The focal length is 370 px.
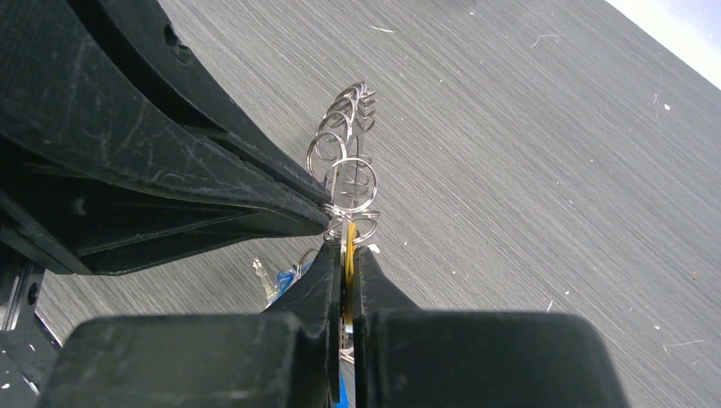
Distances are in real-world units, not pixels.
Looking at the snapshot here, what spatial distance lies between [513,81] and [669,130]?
7.84 inches

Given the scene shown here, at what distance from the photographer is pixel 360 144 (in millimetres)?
323

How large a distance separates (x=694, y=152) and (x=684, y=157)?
0.065ft

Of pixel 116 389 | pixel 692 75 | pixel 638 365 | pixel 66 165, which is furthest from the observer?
pixel 692 75

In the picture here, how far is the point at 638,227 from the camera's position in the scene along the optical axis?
0.353 metres

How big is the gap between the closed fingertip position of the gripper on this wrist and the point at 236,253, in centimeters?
14.1

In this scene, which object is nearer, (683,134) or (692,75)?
(683,134)

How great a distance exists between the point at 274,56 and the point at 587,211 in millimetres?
331

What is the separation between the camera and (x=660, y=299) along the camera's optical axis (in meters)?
0.325

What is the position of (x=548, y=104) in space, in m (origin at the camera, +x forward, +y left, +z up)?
(0.396, -0.209, 0.113)

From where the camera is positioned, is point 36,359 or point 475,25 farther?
point 475,25

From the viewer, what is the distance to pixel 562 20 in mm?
463

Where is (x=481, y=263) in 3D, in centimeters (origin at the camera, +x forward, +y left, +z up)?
(30.2, -10.3, -4.5)

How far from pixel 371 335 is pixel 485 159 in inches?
13.16

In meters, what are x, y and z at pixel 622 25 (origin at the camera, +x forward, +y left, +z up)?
(0.489, -0.358, 0.247)

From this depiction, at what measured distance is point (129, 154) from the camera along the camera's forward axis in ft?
0.220

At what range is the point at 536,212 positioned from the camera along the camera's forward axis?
334 millimetres

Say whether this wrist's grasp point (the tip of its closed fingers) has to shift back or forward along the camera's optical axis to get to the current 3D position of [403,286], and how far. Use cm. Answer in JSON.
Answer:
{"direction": "forward", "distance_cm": 13.0}

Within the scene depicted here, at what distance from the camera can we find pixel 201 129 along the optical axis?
0.094 meters

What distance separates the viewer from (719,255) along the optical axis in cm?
36.1

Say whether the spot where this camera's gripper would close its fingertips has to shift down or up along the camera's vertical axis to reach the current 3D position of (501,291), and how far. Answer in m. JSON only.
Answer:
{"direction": "down", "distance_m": 0.049}

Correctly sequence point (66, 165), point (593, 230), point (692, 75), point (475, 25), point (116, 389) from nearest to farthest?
point (116, 389), point (66, 165), point (593, 230), point (475, 25), point (692, 75)

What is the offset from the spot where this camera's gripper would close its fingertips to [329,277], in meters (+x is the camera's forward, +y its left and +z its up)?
(-0.045, 0.005, -0.001)

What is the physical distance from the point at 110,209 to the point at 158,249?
0.025m

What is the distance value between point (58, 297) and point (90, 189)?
0.621ft

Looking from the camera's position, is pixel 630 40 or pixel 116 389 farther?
pixel 630 40

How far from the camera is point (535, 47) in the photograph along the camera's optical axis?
43.0 centimetres
